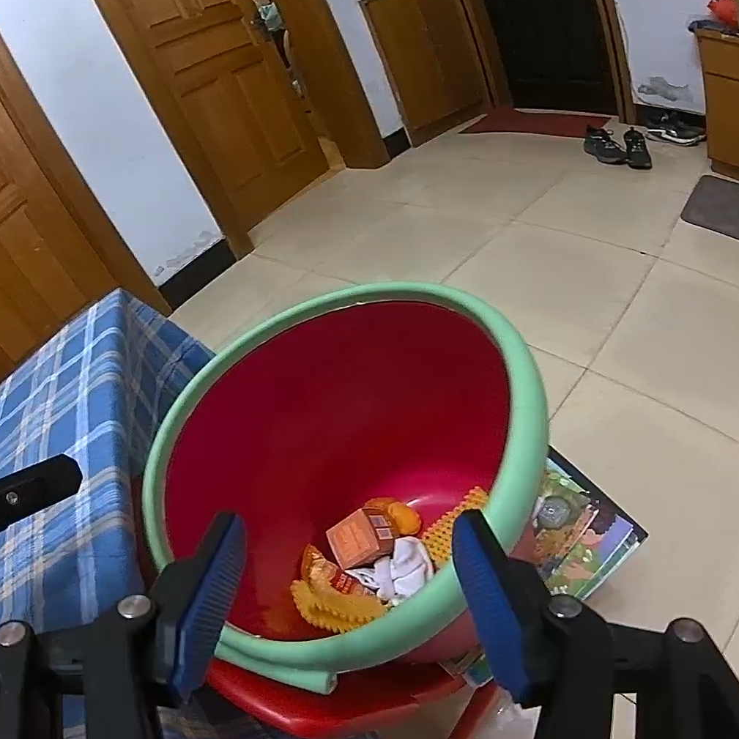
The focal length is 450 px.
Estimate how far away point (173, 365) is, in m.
0.525
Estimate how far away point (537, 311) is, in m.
1.006
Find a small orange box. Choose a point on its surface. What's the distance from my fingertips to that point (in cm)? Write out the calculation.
Where the fingertips would meet: at (350, 528), depth ≈ 12.9 cm
Small orange box: at (363, 536), depth ≈ 40.5 cm
Forward = object depth − fingertip depth = 40.5 − 12.9 = 27.6 cm
Right of the fingertips ≈ 1.5 cm
Down from the fingertips ≈ 8.5 cm
Total distance = √(forward² + right² + down²) = √(27.6² + 1.5² + 8.5²) = 28.9 cm
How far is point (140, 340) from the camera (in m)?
0.477
